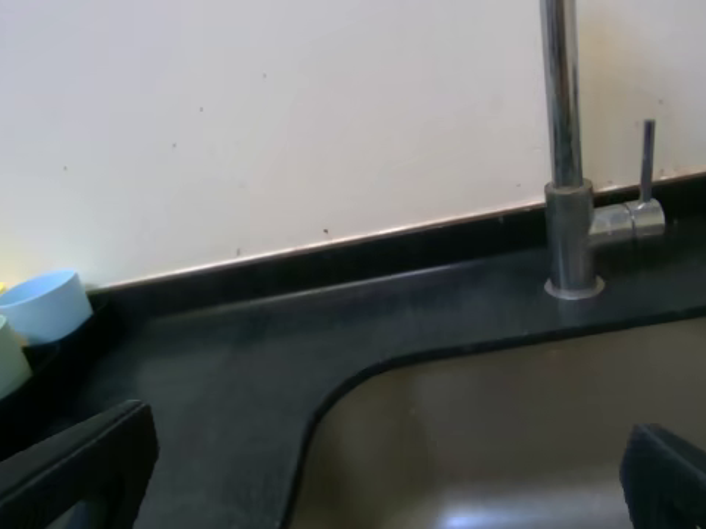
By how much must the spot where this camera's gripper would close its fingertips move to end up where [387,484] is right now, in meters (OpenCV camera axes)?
(0.021, 0.147, 0.298)

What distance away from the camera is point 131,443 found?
93 millimetres

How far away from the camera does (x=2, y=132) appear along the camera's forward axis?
497 millimetres

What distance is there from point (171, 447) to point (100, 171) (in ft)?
0.96

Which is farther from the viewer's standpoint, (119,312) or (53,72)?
(119,312)

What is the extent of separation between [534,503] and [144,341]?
0.41 meters

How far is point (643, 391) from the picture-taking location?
0.37 meters

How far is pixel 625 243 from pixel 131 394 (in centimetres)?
44.2

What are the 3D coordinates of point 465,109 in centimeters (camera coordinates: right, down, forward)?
(10.4, -14.3, 43.9)

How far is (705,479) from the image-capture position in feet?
0.23

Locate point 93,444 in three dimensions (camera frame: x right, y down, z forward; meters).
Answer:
(-0.043, 0.030, 0.083)

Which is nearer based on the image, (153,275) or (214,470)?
(214,470)

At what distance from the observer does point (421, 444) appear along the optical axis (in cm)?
39.9

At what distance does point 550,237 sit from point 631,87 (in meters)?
0.17

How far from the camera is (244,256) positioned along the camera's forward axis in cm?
52.5

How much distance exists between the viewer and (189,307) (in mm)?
546

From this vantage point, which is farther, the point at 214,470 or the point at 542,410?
the point at 542,410

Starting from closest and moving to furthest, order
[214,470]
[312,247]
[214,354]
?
[214,470]
[214,354]
[312,247]

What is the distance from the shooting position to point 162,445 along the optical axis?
0.37 meters

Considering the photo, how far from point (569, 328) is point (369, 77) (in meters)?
0.28

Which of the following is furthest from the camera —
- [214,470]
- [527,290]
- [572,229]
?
[527,290]

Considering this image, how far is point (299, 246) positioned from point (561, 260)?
0.26m

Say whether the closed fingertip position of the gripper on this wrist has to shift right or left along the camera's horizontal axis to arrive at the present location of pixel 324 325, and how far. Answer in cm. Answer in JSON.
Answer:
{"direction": "left", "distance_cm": 3.4}

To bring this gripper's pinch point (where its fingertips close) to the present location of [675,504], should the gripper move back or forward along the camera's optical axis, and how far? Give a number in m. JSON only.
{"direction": "back", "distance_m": 0.019}

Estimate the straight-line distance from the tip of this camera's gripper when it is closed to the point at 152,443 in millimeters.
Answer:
49

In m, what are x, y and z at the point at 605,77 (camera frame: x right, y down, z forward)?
(0.229, -0.171, 0.421)

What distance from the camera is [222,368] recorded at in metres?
0.44
